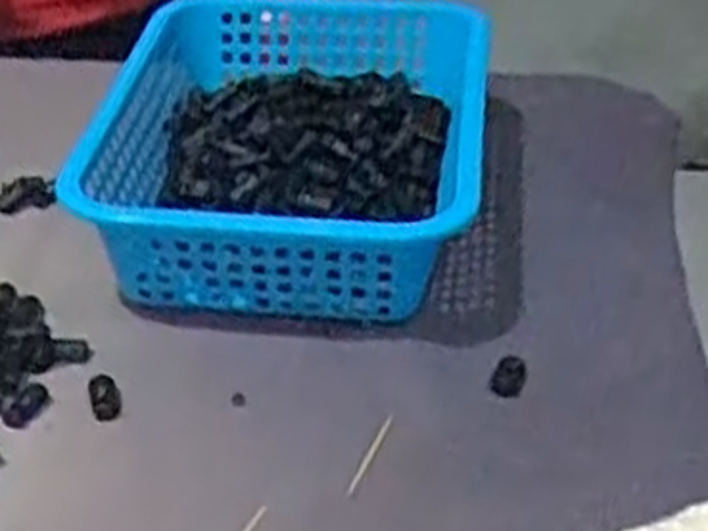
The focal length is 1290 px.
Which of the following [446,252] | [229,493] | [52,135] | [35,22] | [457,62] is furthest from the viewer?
[35,22]

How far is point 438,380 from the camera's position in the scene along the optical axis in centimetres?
66.9

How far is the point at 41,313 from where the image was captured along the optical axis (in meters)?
0.694

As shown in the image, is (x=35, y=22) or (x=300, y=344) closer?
(x=300, y=344)

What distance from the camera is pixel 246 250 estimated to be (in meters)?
0.674

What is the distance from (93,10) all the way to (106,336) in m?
0.458

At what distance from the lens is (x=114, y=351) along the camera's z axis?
0.677 meters

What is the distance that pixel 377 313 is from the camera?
0.698 m

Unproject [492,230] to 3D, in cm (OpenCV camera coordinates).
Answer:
(7.1, -1.7, 67.5)

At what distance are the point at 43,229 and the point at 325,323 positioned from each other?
0.643 feet

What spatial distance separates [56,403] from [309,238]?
154mm

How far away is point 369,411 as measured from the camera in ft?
2.113

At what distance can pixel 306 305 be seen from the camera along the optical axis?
0.701m

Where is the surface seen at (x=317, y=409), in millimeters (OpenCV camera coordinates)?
(-18, 72, 645)

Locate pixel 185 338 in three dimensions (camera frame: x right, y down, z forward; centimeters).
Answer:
(-9.1, 3.9, 69.3)

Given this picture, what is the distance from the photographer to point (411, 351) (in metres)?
0.693

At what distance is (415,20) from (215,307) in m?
0.259

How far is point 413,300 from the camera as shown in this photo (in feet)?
2.257

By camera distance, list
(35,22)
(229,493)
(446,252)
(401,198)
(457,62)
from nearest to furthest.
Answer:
(229,493) → (446,252) → (401,198) → (457,62) → (35,22)

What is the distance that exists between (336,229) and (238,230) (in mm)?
52

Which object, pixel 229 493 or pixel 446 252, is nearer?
pixel 229 493

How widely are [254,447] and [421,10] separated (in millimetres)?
356
